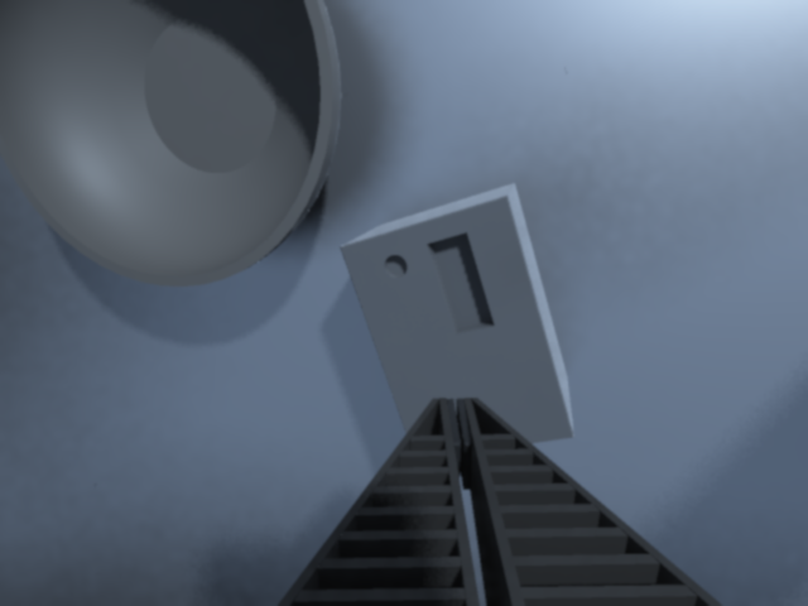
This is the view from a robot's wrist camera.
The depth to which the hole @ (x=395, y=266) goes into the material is 0.004 m.
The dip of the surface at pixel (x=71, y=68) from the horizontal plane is 41 deg.
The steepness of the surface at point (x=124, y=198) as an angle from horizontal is 41 deg.
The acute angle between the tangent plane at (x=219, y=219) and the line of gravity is 57 deg.
